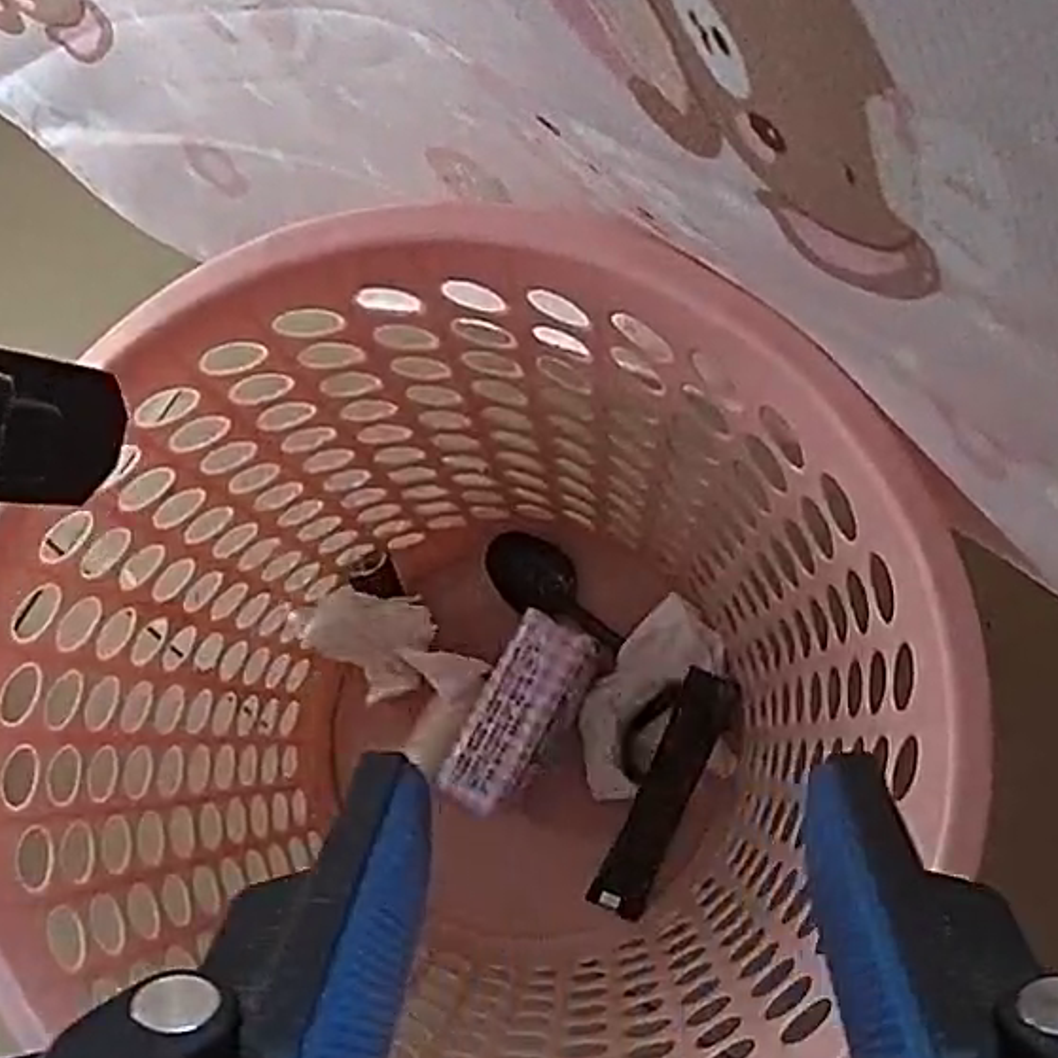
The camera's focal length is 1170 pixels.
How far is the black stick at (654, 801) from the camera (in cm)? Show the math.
Real size ~ 10.1 cm
Opposite edges: (605, 907), (716, 672)
Size in pixels = sqrt((716 - 605)**2 + (907 - 672)**2) = 260 px
Depth = focal length * real size / size in pixels = 1170 * 10.1 / 260 = 45.5 cm
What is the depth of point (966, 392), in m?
0.162
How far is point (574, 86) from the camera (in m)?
0.156
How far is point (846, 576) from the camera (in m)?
0.287
